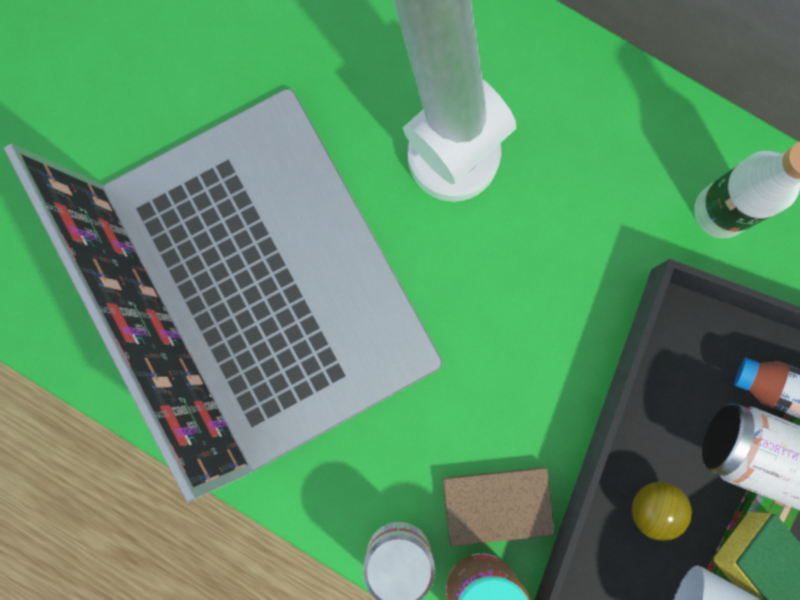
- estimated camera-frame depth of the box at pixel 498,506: 1047 millimetres.
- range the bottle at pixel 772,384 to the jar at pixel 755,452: 92 millimetres.
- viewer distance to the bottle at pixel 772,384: 1012 millimetres.
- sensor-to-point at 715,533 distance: 1066 millimetres.
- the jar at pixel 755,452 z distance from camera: 951 millimetres.
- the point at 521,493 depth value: 1048 millimetres.
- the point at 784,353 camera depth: 1087 millimetres.
